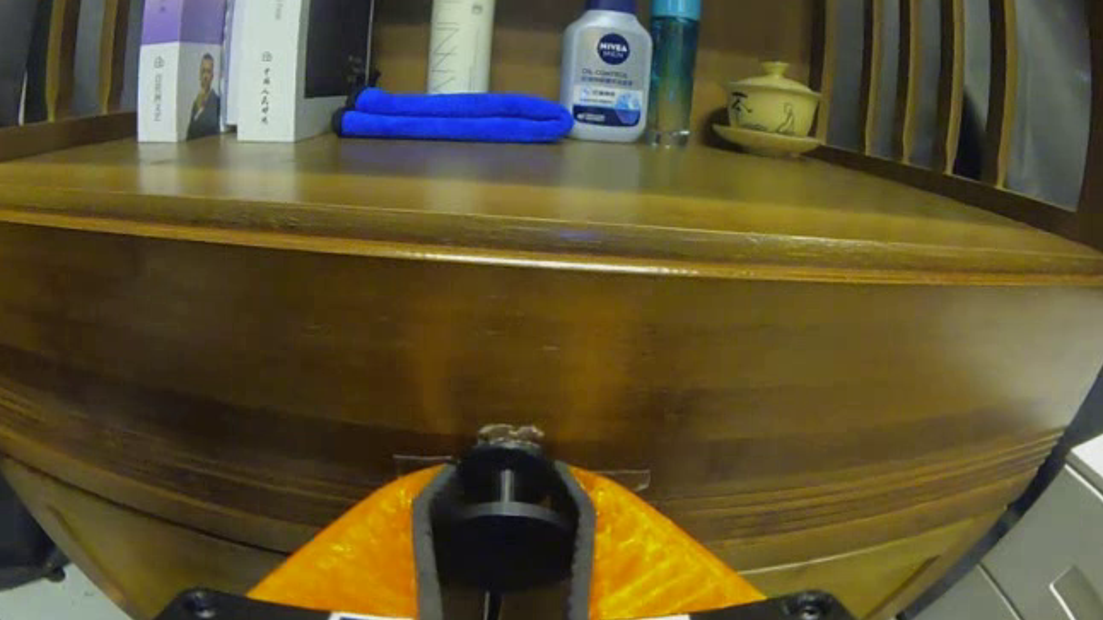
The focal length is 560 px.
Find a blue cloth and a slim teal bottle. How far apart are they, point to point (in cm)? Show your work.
Blue cloth: at (448, 118), depth ≈ 31.0 cm
Slim teal bottle: at (676, 2), depth ≈ 34.8 cm
Gap in the image plane ≈ 19.0 cm
Depth gap = 34.8 - 31.0 = 3.8 cm
Total distance = √(gap in the image plane² + depth gap²) = √(19.0² + 3.8²) = 19.4 cm
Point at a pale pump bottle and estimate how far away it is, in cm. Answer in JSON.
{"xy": [463, 7], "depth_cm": 34.7}
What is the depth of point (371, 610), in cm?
7.9
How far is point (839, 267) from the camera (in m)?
0.15
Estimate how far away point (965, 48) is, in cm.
24.3
